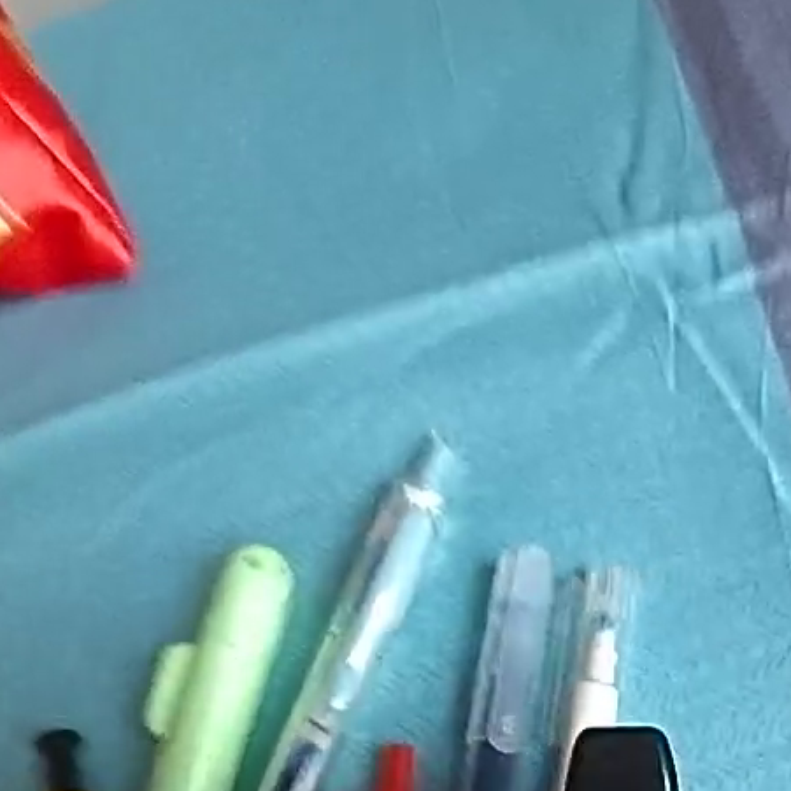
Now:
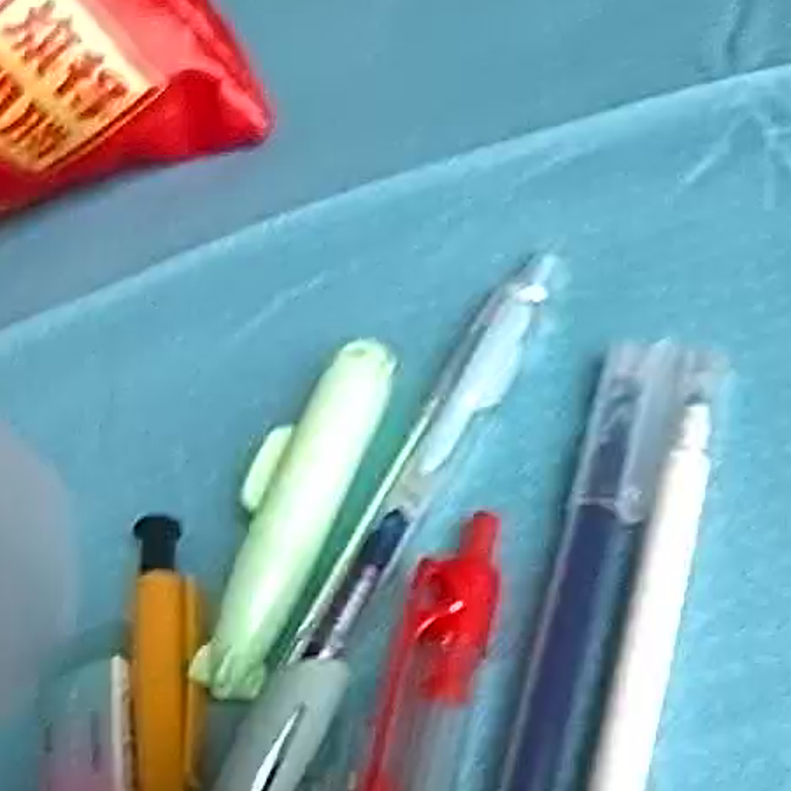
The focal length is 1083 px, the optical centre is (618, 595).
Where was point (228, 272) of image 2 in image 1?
[103, 441]
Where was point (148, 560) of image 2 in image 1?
[54, 779]
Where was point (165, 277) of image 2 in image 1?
[37, 441]
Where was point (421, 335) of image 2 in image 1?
[314, 533]
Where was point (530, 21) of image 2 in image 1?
[408, 148]
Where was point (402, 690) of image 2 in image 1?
out of view
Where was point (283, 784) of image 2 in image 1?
out of view
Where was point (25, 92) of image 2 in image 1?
out of view
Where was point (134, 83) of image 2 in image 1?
out of view
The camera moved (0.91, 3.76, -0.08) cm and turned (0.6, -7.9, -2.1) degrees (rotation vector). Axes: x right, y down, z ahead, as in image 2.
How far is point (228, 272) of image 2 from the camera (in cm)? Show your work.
Same point in image 1: (103, 441)
Lens distortion: too large to triangulate
Depth by eye ≈ 22.0 cm
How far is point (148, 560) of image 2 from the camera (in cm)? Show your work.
Same point in image 1: (54, 779)
Lens distortion: too large to triangulate
Depth by eye ≈ 18.6 cm
